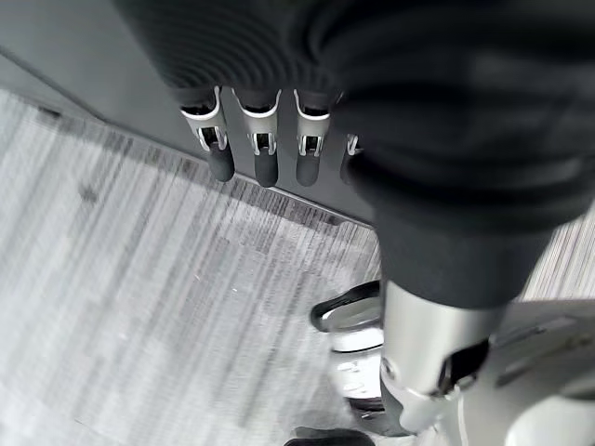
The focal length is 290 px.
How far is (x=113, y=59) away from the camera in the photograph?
19.1 cm

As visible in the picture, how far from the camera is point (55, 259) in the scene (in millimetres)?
666

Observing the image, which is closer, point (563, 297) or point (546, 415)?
point (546, 415)

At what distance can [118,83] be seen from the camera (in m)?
0.227

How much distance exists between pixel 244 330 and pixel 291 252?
19.5cm

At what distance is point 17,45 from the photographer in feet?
0.711

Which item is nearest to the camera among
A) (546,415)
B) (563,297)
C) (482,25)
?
(482,25)

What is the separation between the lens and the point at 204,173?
0.661m

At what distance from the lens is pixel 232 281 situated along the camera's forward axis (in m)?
0.636

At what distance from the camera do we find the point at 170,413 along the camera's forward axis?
61.4 centimetres

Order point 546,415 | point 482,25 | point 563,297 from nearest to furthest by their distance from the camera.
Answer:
1. point 482,25
2. point 546,415
3. point 563,297

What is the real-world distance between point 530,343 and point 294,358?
1.704ft

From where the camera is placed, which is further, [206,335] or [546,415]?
[206,335]

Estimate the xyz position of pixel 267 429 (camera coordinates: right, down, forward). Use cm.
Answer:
(-7.6, 39.0, 60.4)

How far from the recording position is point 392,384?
0.122 meters

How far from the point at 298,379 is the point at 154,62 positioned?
634 millimetres

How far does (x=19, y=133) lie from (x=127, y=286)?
487 millimetres

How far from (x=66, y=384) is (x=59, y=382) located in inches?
0.60

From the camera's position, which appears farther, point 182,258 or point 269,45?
point 182,258

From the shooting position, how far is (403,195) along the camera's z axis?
0.064 m

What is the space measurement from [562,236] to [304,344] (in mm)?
589

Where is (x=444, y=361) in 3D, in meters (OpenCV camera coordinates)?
(0.046, 0.040, 0.096)

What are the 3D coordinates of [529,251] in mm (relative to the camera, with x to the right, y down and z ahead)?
(49, 2, 64)
